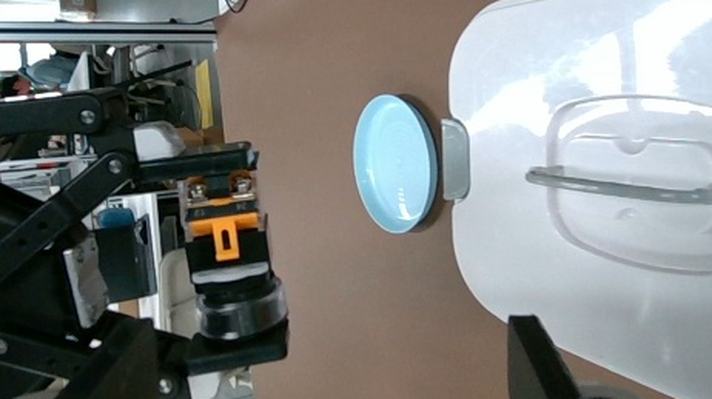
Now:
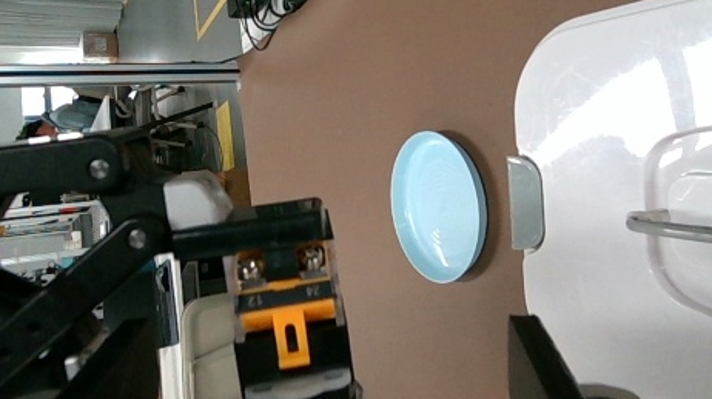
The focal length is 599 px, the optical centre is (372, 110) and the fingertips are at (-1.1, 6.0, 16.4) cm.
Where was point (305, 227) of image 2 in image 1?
[234, 160]
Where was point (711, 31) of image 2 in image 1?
[599, 18]
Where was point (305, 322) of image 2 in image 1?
[236, 228]
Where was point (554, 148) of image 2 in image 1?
[479, 113]
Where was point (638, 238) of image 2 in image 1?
[540, 189]
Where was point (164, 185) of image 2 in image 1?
[133, 129]
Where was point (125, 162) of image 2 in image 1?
[106, 112]
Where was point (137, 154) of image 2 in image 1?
[114, 107]
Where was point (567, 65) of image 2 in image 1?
[492, 41]
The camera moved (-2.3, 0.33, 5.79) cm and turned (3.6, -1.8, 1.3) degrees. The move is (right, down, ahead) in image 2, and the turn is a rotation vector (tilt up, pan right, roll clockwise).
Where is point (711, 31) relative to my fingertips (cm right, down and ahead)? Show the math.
In image 1: (599, 18)
Lens distortion: small
Corrected for the turn = (599, 18) rotated by (-3.6, 1.8, -1.3) degrees = (617, 50)
Parallax in x = 617 − 711 = -94 px
Pixels from centre = 617 − 372 = 245 px
Depth = (focal length × move right − pixels from centre × move ahead) ÷ parallax = (599 × (-2.3) − 245 × 5.79) ÷ (-94) = (-1377.7 − 1418.55) ÷ (-94) = -2796.25 ÷ (-94) = 29.7 cm
Right of the camera ≈ 17.0 cm
Down from the camera ≈ -4.0 cm
From the fingertips = (right, down, depth) − fingertips = (17.0, -4.0, 29.7) − (-1.1, 6.0, 16.4) = (18.1, -10.0, 13.3) cm
Between the fingers? no
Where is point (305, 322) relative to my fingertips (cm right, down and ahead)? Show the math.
In image 1: (236, 228)
Lens distortion: small
Corrected for the turn = (236, 228) rotated by (-3.6, 1.8, -1.3) degrees = (257, 270)
Parallax in y = 270 − 322 = -52 px
Pixels from centre = 270 − 110 = 160 px
Depth = (focal length × move down − pixels from centre × move ahead) ÷ parallax = (599 × 0.33 − 160 × 5.79) ÷ (-52) = (197.67 − 926.4) ÷ (-52) = -728.73 ÷ (-52) = 14.0 cm
Right of the camera = (x − centre x) × depth ÷ focal length = (305 − 372) × 14.0 ÷ 599 = -1.6 cm
Down from the camera = (y − centre y) × depth ÷ focal length = (322 − 110) × 14.0 ÷ 599 = 5.0 cm
From the fingertips = (right, down, depth) − fingertips = (-1.6, 5.0, 14.0) − (-1.1, 6.0, 16.4) = (-0.5, -1.0, -2.4) cm
Between the fingers? maybe
